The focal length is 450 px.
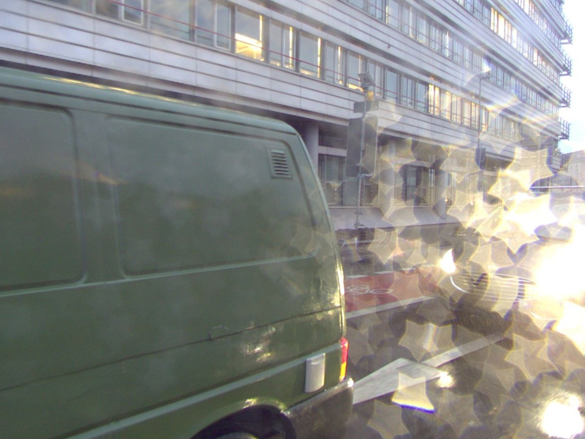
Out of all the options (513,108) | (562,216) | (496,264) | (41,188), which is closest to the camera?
(41,188)

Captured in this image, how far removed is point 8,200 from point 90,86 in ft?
1.56

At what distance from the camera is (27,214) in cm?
112

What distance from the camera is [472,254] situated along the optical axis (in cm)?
576

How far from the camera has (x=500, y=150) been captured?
3167 centimetres

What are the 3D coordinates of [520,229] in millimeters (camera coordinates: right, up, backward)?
(3673, -151, -7657)

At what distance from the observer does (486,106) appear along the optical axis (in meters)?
30.1

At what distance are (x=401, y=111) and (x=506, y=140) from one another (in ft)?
48.3

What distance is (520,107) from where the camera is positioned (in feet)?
114

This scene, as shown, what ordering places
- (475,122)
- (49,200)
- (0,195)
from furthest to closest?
1. (475,122)
2. (49,200)
3. (0,195)

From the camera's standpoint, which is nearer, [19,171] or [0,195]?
[0,195]

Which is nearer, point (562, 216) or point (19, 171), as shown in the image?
point (19, 171)

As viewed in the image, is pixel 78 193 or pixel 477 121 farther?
pixel 477 121

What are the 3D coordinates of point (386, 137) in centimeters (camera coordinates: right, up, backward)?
(445, 377, -2190)

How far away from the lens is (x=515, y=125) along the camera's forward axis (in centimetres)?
3501

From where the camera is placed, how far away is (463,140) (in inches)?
1052

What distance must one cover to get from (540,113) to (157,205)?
1714 inches

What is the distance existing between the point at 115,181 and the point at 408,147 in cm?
2463

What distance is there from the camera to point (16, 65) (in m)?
1.28

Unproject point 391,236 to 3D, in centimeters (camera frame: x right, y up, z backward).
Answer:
(386, -63, -1824)

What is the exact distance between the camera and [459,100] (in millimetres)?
26752

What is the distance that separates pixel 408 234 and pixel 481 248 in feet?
44.7

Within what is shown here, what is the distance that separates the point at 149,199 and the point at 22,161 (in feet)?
1.22
